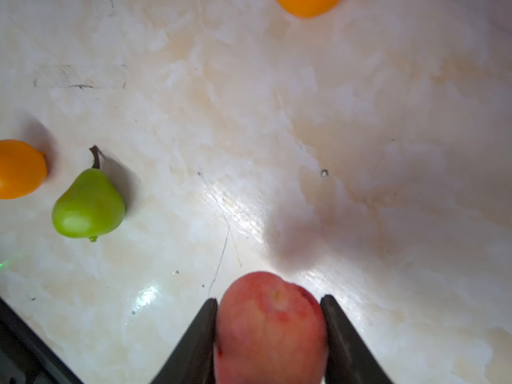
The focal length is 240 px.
<question>If the image were flipped so that left becomes right, which side of the orange ball at <5, 167> would the peach at <271, 340> be on, left or right?</question>
<answer>left</answer>
<question>If the orange ball at <5, 167> were exchanged with the peach at <271, 340>, would the orange ball at <5, 167> have to travel rightward in the camera's view?</question>
<answer>yes</answer>
